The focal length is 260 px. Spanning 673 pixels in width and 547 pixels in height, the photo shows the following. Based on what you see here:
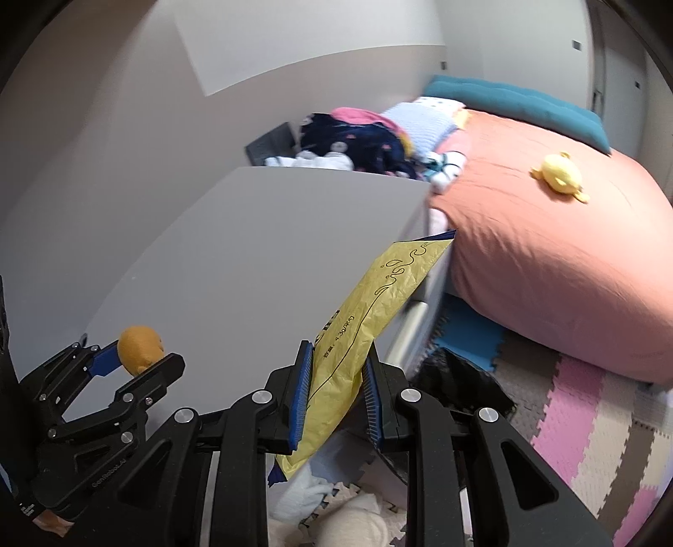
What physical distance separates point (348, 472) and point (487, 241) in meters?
0.89

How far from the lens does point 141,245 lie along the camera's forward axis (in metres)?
0.46

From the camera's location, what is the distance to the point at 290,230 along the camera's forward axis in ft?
1.20

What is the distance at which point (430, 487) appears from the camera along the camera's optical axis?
42 mm

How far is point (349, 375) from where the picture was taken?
0.10m

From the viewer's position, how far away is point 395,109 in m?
0.89

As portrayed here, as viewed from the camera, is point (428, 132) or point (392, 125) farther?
point (428, 132)

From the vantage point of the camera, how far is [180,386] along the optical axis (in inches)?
9.60

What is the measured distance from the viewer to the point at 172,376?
0.436ft

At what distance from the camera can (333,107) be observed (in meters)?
0.80

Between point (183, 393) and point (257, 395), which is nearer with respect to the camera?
point (257, 395)

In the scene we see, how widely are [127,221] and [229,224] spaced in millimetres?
264

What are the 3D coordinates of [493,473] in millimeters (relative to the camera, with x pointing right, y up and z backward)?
(39, -48, -42)

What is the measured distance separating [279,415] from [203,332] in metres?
0.26

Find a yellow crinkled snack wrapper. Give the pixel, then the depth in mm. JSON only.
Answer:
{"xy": [370, 320], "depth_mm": 109}

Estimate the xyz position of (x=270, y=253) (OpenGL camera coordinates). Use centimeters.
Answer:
(-9.1, 4.1, -34.6)

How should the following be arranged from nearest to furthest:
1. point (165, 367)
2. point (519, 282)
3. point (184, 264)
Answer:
point (165, 367), point (184, 264), point (519, 282)

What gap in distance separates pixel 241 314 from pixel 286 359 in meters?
0.09
